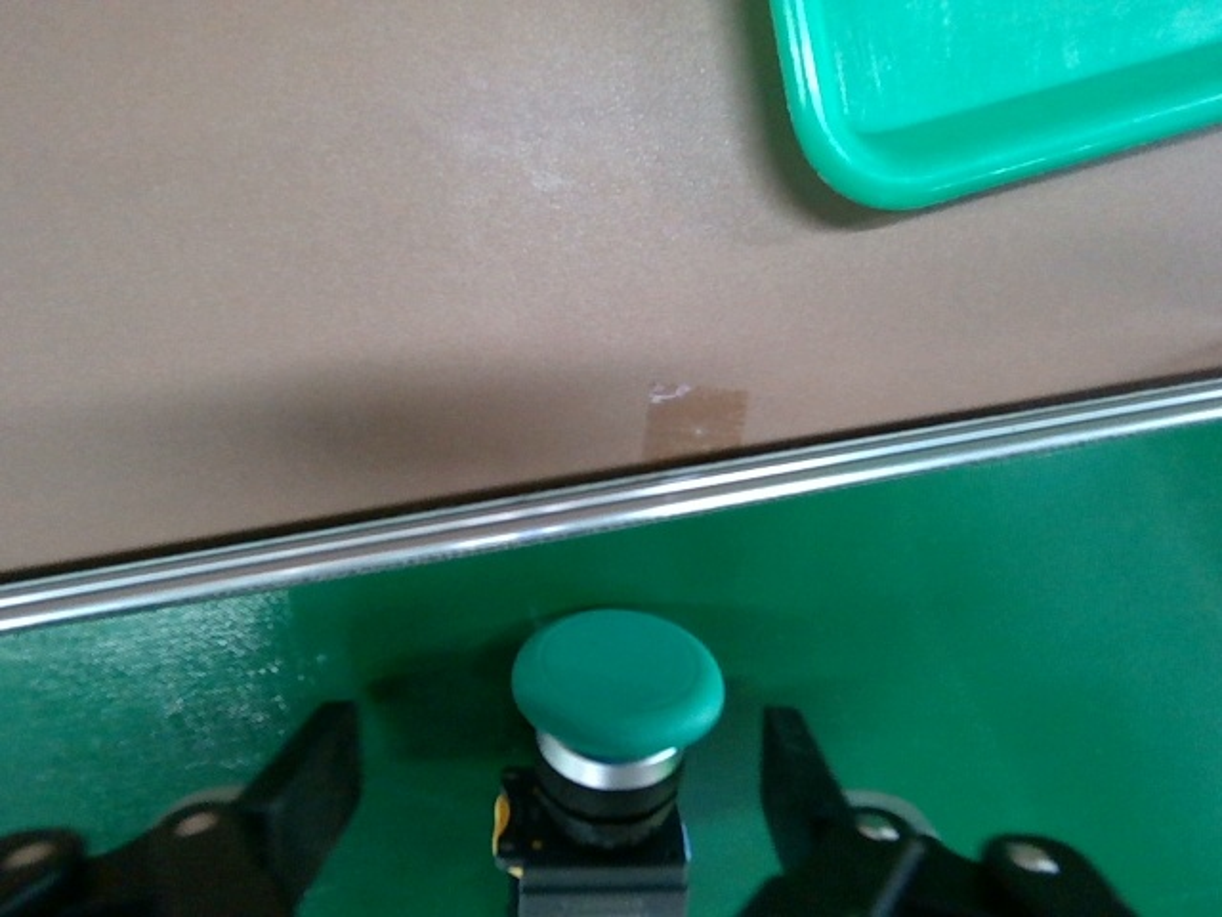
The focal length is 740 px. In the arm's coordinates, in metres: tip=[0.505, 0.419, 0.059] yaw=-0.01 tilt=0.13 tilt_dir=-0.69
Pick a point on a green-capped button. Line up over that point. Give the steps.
Green-capped button: pixel (615, 688)
Going straight down, the gripper lands at: (567, 730)
Error right in the picture ≈ 0.009 m
Error up in the picture ≈ 0.020 m
Picture right, in the arm's axes = (cos(yaw), sin(yaw)) = (cos(-0.01), sin(-0.01)) = (1.000, -0.010)
Picture up, in the arm's axes = (-sin(yaw), cos(yaw)) = (0.010, 1.000)
Move = error right · picture right + error up · picture up = 0.009 · (1.000, -0.010) + 0.020 · (0.010, 1.000) = (0.009, 0.020) m
Goal = tip + move = (0.505, 0.419) + (0.009, 0.020) = (0.514, 0.439) m
Length of the move = √(0.009² + 0.020²) = 0.022 m
Lined up before the move (within 0.02 m)? 0.022 ≥ 0.02, so no
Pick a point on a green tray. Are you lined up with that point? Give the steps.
Green tray: pixel (993, 96)
Going straight down, the gripper lands at: (567, 730)
Error right in the picture ≈ 0.127 m
Error up in the picture ≈ 0.149 m
Picture right, in the arm's axes = (cos(yaw), sin(yaw)) = (cos(-0.01), sin(-0.01)) = (1.000, -0.010)
Picture up, in the arm's axes = (-sin(yaw), cos(yaw)) = (0.010, 1.000)
Move = error right · picture right + error up · picture up = 0.127 · (1.000, -0.010) + 0.149 · (0.010, 1.000) = (0.128, 0.148) m
Goal = tip + move = (0.505, 0.419) + (0.128, 0.148) = (0.633, 0.567) m
Length of the move = √(0.128² + 0.148²) = 0.196 m
Lined up (within 0.02 m)? 0.196 ≥ 0.02, so no
